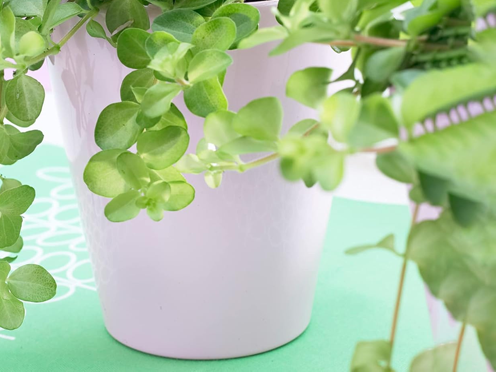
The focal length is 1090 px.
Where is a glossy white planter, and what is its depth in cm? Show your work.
Location: (206, 242)
Edges: (102, 40), (244, 352)
Apparent size = √((244 - 102)² + (352 - 40)²) = 343 px
Physical size ≈ 14.1 cm
Distance from the camera = focal length · physical size / apparent size = 1090 · 14.1 / 343 = 44.8 cm
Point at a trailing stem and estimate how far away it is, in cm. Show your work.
Location: (401, 288)
Edges: (388, 366), (416, 203)
Apparent size = √((416 - 388)² + (366 - 203)²) = 165 px
Physical size ≈ 4.8 cm
Distance from the camera = focal length · physical size / apparent size = 1090 · 4.8 / 165 = 31.7 cm
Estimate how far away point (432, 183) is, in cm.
27.8
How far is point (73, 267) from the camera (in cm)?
56.9
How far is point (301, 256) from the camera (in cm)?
46.2
